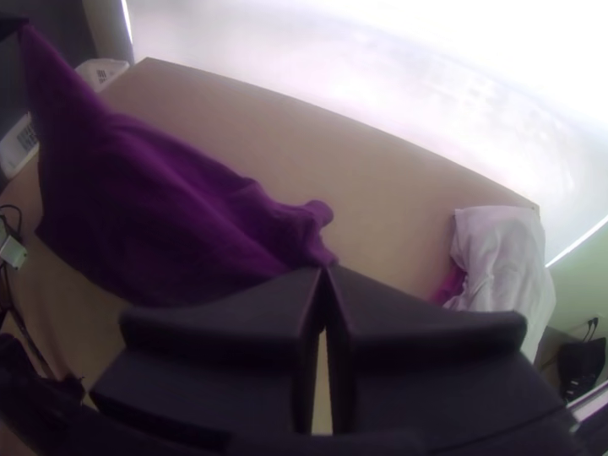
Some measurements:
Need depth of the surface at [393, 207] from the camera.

47.8 centimetres

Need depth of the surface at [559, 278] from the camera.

78.0 centimetres

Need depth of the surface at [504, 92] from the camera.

49.5 centimetres

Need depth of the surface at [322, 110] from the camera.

59.8 centimetres

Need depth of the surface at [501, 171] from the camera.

65.1 centimetres

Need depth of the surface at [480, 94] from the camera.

53.7 centimetres

